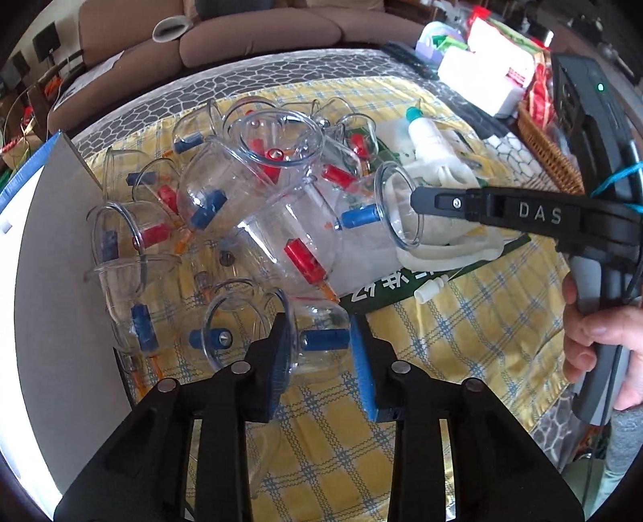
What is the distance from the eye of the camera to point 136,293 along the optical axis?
0.13 meters

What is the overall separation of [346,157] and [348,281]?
0.371 feet

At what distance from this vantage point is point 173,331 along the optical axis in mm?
139

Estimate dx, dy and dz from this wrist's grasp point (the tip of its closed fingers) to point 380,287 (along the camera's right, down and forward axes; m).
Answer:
(0.041, -0.018, 0.036)

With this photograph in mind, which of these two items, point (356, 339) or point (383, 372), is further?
point (356, 339)

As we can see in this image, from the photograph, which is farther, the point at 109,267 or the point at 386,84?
the point at 386,84

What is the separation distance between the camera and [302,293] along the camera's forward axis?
15.6cm

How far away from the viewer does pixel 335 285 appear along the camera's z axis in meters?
0.16

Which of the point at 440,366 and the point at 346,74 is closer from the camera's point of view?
the point at 440,366

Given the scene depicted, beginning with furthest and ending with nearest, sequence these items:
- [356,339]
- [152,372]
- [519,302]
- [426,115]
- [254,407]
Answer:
[426,115]
[519,302]
[152,372]
[356,339]
[254,407]

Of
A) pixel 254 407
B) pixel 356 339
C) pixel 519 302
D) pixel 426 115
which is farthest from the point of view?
pixel 426 115

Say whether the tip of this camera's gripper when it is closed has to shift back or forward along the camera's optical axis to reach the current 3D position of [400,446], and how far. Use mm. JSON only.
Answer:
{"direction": "back", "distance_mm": 82}

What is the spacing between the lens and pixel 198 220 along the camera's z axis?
0.508 feet

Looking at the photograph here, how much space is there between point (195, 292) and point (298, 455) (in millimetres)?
125

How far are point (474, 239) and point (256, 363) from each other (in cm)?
19.0

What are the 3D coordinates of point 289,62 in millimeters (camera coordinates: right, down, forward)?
(-53, -338, 313)

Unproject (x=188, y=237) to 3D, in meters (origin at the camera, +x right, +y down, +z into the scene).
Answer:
(-0.097, -0.019, 0.163)

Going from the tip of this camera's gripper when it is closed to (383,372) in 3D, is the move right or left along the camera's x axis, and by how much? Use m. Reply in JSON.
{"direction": "right", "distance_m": 0.021}

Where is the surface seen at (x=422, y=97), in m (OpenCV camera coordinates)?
(0.160, -0.263, 0.306)

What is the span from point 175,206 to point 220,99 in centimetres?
18.6

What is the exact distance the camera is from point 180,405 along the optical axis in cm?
6.2

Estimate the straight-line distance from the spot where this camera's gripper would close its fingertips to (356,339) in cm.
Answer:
3.4

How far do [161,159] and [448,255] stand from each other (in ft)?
0.90

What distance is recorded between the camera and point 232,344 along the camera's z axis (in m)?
0.14

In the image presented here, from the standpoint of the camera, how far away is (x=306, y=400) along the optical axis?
0.13 meters

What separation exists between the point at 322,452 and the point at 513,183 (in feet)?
1.19

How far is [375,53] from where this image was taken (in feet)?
1.26
